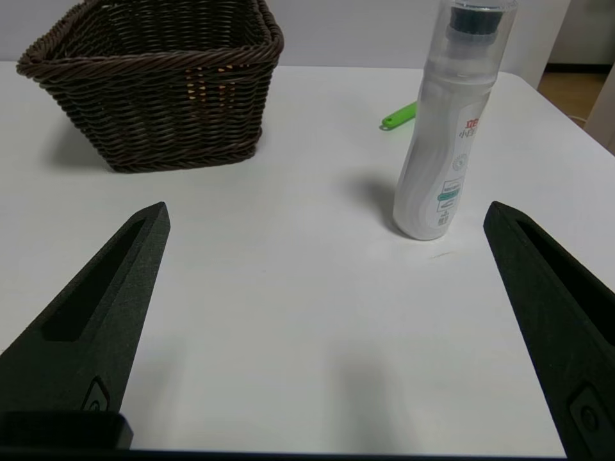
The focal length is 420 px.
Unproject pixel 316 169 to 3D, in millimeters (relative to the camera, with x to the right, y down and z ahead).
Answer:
(9, -61, 417)

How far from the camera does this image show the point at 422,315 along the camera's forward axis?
0.919 ft

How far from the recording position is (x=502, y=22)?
237 mm

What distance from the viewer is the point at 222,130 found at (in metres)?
0.391

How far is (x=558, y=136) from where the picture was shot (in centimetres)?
49.0

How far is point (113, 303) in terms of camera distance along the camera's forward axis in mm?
89

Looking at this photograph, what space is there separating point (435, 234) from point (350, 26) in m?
0.416

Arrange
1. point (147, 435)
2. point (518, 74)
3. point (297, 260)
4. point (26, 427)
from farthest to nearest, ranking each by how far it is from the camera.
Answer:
point (518, 74)
point (297, 260)
point (147, 435)
point (26, 427)

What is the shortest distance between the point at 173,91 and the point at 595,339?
0.345 metres

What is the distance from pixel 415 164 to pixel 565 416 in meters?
0.228

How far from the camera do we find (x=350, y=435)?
216mm

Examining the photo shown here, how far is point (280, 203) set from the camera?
0.373 metres

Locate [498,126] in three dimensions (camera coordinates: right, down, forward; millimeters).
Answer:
(226, -124, 506)

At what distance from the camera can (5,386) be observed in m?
0.067

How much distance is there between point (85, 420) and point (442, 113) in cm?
25.7

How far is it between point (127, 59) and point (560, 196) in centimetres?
39.8

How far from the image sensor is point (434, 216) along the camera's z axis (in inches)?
12.57

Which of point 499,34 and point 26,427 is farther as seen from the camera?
point 499,34

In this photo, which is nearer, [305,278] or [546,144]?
[305,278]

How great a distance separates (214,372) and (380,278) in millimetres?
134

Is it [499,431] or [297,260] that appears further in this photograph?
[297,260]

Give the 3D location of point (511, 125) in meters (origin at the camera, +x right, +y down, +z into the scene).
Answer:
(0.244, -0.126, 0.511)

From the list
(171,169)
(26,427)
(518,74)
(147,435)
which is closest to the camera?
(26,427)
